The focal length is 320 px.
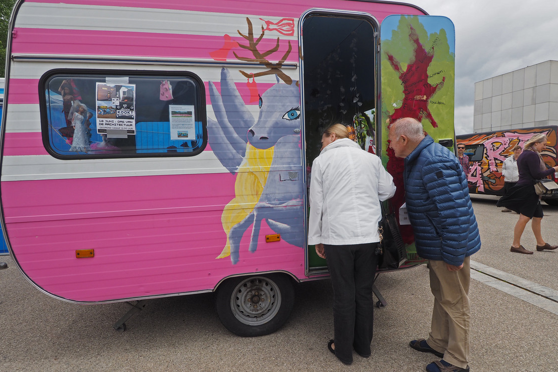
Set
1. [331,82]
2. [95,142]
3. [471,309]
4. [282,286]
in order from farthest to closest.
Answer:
[331,82]
[471,309]
[282,286]
[95,142]

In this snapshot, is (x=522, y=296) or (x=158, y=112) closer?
(x=158, y=112)

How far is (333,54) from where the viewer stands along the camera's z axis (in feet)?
14.8

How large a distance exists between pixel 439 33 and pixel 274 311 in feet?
9.98

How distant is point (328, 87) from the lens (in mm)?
4967

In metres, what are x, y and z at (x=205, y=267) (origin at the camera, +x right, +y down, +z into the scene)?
(-0.63, 0.69, 2.72)

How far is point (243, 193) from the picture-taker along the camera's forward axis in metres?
2.72

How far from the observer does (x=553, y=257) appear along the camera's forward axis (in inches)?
202

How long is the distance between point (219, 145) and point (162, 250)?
991mm

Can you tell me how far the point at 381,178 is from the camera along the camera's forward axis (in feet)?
8.60

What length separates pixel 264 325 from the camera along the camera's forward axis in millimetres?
3024

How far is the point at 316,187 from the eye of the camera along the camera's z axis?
2595 millimetres

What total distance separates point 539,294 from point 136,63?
4.97m

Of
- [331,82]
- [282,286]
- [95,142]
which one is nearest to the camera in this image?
[95,142]

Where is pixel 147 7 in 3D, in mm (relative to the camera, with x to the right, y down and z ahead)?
(-1041, -1416, 2504)

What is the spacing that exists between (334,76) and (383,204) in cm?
255

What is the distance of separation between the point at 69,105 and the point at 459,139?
1361 cm

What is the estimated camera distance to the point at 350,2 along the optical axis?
2.88 m

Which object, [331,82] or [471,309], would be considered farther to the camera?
[331,82]

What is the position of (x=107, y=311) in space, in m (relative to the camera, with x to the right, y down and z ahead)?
(-1.92, 1.41, 3.61)

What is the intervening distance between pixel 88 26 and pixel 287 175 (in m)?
1.94

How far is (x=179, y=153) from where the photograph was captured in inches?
103

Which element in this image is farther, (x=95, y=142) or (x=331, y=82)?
(x=331, y=82)
